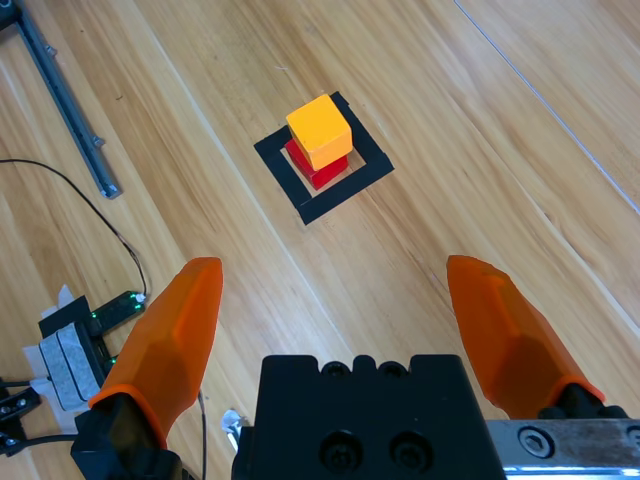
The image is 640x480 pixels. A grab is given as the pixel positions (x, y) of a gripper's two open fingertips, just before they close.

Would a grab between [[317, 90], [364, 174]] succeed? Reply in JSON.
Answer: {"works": true}

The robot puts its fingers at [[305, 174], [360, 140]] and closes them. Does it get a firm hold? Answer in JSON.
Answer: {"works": true}

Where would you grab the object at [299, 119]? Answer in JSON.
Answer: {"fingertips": [[291, 159], [353, 122]]}

